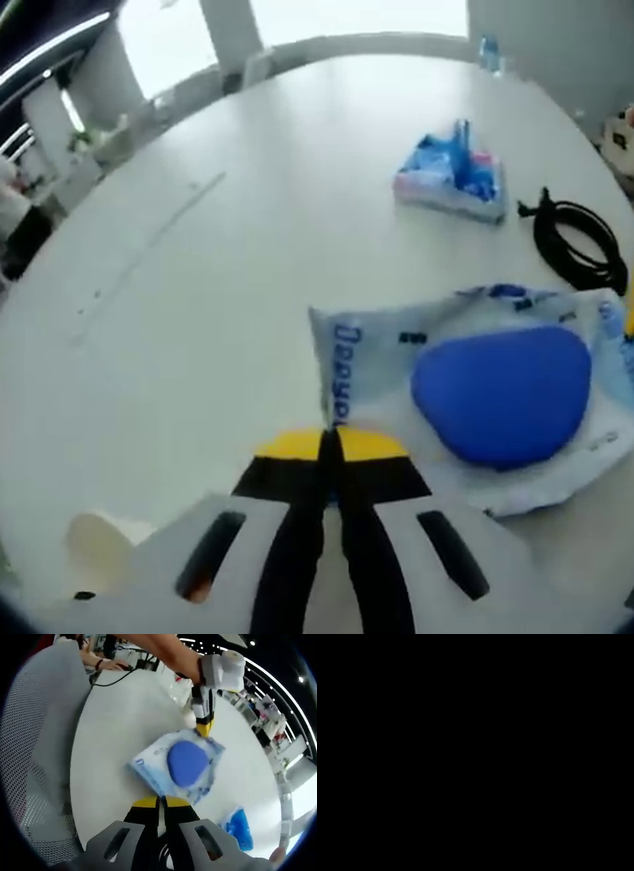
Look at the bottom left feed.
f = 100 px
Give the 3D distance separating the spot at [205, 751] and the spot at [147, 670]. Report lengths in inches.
22.4 in
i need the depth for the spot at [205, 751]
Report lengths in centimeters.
21.9 cm
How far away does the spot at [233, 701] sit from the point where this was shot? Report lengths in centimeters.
257.1 cm
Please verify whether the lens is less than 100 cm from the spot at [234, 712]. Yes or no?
yes
